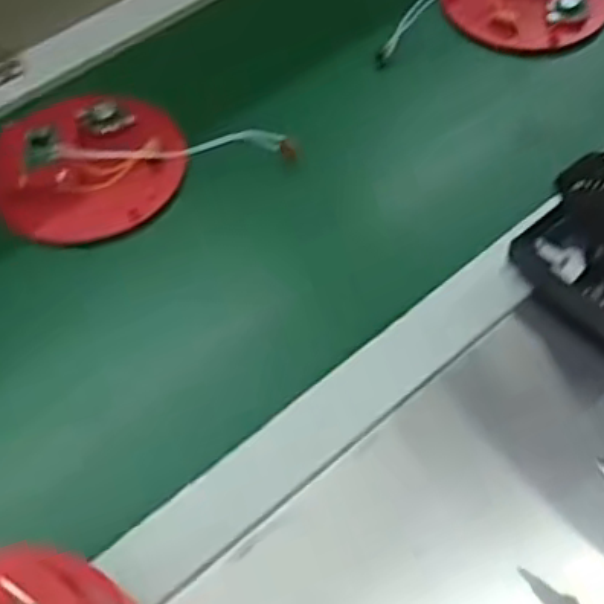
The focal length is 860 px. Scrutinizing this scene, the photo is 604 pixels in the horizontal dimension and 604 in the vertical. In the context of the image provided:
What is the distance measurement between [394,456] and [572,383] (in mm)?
270

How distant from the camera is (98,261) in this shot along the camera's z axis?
62.1 cm

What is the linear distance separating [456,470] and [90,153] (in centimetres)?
38.2

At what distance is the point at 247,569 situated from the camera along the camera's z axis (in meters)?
0.749

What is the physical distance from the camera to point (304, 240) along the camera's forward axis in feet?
2.049

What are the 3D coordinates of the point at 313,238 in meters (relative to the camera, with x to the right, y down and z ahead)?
(0.008, -0.045, 0.624)

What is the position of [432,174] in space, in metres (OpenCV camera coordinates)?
(0.093, -0.091, 0.614)

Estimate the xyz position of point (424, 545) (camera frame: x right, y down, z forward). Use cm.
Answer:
(10.4, 20.7, 72.1)

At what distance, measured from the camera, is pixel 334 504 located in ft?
2.439

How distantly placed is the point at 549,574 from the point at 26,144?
1.660ft

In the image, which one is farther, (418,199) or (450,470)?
(450,470)

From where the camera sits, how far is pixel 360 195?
0.620m

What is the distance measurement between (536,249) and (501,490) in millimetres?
269

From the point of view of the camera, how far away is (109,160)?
1.810 feet

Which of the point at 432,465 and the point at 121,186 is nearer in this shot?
the point at 121,186

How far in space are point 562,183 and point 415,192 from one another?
0.166 m

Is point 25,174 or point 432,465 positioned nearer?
point 25,174

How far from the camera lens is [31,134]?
0.564 meters

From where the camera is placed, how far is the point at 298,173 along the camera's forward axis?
0.624 m

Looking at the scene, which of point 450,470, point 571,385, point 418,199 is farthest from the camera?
point 450,470

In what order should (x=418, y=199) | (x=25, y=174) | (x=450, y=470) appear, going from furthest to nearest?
(x=450, y=470), (x=418, y=199), (x=25, y=174)

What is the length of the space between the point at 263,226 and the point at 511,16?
0.778 ft

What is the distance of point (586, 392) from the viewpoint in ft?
1.567
